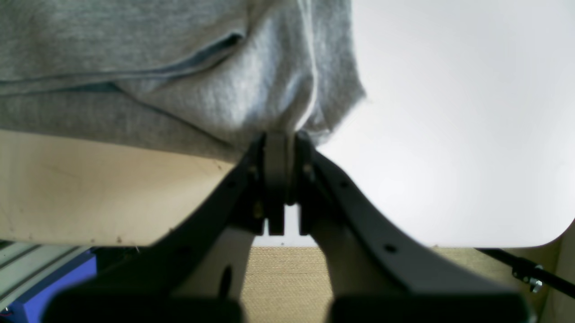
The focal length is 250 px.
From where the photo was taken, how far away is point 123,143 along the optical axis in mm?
139

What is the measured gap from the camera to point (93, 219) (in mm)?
143

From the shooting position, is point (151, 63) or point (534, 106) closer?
point (151, 63)

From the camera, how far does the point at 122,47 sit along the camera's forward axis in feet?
0.40

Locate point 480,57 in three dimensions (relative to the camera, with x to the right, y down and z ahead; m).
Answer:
(0.127, -0.069, 0.161)

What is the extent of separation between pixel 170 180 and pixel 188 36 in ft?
0.26

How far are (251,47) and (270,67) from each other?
0.01m

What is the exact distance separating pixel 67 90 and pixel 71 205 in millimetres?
65

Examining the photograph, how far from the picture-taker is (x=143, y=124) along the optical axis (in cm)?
12.9

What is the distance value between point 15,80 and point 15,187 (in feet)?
0.20

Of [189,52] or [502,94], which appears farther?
[502,94]

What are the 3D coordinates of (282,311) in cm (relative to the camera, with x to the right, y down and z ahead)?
(-2.1, 57.2, 94.0)

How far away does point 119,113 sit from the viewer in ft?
0.42

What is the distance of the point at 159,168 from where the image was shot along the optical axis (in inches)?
5.65

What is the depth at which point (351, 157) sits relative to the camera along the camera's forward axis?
0.16 m

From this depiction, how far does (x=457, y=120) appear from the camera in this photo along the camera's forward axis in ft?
0.54

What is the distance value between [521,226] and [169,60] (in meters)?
0.26

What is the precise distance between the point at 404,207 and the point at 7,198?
0.788 ft

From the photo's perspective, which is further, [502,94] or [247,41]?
[502,94]

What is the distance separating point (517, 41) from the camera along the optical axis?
6.43 inches

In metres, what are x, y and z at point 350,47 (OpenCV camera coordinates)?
(0.032, -0.060, 0.129)
